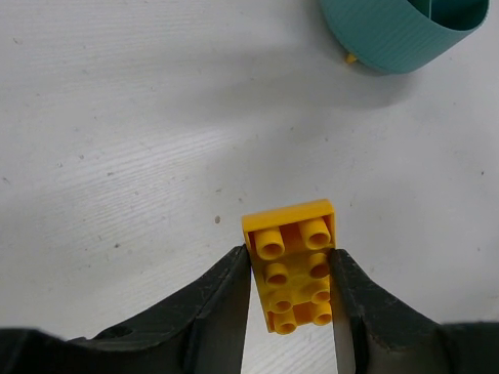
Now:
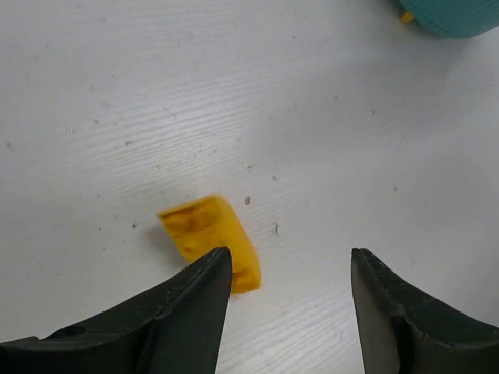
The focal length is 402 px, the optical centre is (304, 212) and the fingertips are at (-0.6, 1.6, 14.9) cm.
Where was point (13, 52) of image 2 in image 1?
[8, 101]
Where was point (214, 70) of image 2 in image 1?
[183, 109]
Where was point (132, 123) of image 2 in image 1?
[112, 157]
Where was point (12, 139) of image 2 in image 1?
[7, 174]
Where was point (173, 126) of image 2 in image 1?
[149, 158]
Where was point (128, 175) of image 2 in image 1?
[110, 201]
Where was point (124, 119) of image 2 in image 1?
[105, 153]
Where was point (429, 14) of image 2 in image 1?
[369, 56]
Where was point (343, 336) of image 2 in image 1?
[312, 338]
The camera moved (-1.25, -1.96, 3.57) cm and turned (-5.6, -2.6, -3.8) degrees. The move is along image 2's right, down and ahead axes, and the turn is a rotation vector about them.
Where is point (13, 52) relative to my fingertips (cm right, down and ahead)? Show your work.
In image 1: (8, 101)
Lens distortion: small
Corrected for the turn = (8, 101) rotated by (5.6, 2.6, 3.8) degrees = (35, 43)
Parallax in x = 35 - 13 = 22 px
Pixels from centre = 35 - 304 = -269 px
Depth = (focal length × move right - pixels from centre × move ahead) / parallax = (402 × (-1.25) - (-269) × 3.57) / 22 = (-502.5 - (-960.33)) / 22 = 457.83 / 22 = 20.8 cm
Right of the camera ≈ -15.2 cm
Down from the camera ≈ -8.4 cm
Offset = (right, down, depth) - fingertips = (-15.2, -8.4, 20.8) - (-0.6, 1.6, 14.9) = (-14.6, -10.0, 5.9) cm
Is that point where the fingertips would close? no
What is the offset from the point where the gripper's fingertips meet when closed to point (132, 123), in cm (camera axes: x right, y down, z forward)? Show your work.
In image 1: (112, 157)
Lens distortion: small
Corrected for the turn = (112, 157) rotated by (5.6, 2.6, 3.8) degrees = (136, 106)
Parallax in y = 106 - 123 = -17 px
Pixels from centre = 106 - 212 = -106 px
Depth = (focal length × move down - pixels from centre × move ahead) / parallax = (402 × (-1.96) - (-106) × 3.57) / (-17) = (-787.92 - (-378.42)) / (-17) = -409.5 / (-17) = 24.1 cm
Right of the camera = (x - centre x) × depth / focal length = (132 - 304) × 24.1 / 402 = -10.3 cm
Down from the camera = (y - centre y) × depth / focal length = (123 - 212) × 24.1 / 402 = -5.3 cm
Offset = (right, down, depth) - fingertips = (-10.3, -5.3, 24.1) - (-0.6, 1.6, 14.9) = (-9.7, -6.9, 9.2) cm
Is that point where the fingertips would close? no
